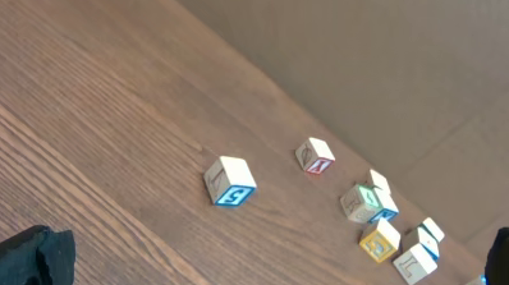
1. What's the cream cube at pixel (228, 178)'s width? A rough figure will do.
38 millimeters
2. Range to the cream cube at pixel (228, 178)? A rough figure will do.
347 millimeters
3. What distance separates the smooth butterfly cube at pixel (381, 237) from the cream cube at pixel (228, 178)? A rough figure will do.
201 millimeters
